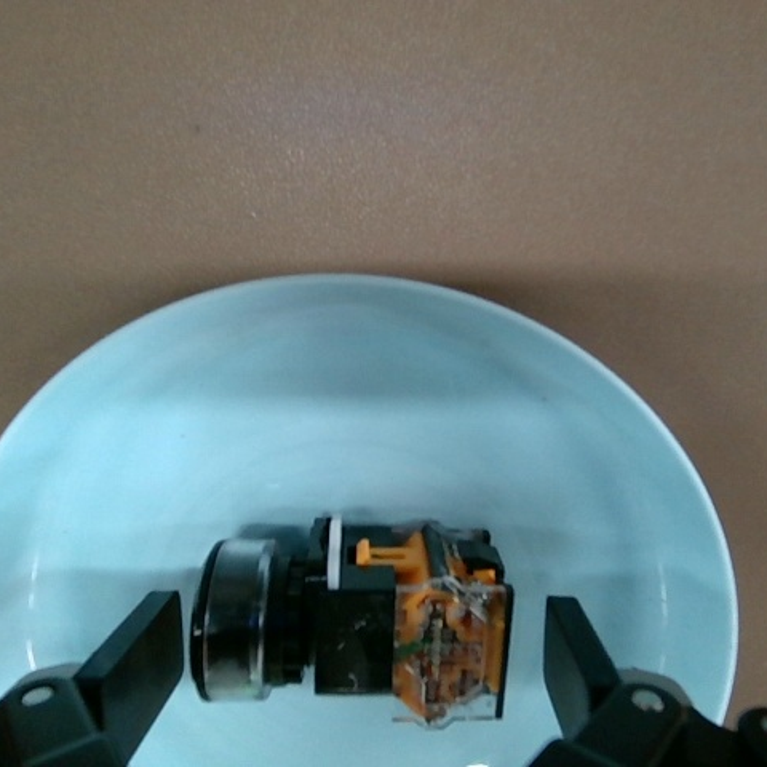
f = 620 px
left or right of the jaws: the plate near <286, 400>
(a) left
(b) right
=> (a) left
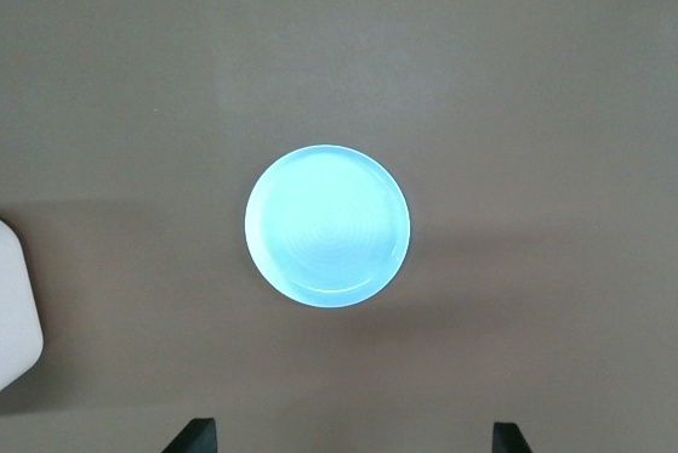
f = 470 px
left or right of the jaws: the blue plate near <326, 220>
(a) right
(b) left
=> (b) left
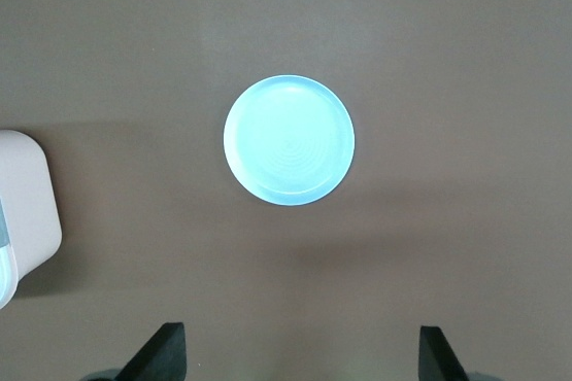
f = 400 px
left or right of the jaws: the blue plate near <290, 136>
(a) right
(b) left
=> (b) left
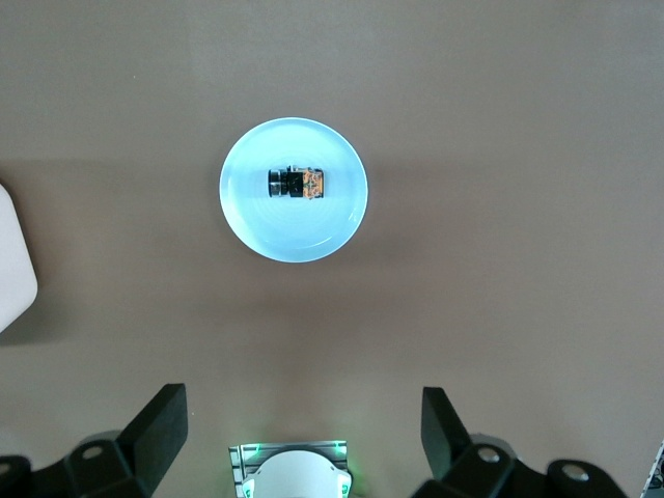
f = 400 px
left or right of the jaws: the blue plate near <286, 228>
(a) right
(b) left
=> (b) left
